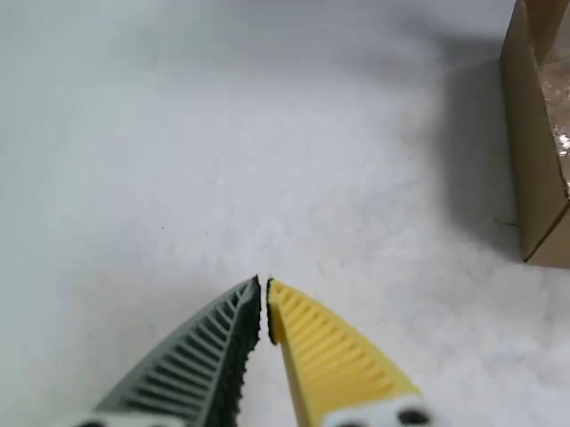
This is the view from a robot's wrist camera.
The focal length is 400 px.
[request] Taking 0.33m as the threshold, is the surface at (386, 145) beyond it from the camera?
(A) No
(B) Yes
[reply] A
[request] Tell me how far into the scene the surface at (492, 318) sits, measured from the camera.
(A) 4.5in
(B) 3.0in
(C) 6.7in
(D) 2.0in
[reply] C
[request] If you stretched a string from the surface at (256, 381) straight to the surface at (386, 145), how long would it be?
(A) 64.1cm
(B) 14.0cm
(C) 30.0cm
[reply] B
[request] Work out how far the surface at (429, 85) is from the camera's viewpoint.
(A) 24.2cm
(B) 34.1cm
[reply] A
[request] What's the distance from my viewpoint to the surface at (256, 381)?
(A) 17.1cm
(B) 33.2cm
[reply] A
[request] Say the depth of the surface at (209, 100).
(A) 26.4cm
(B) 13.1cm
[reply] A
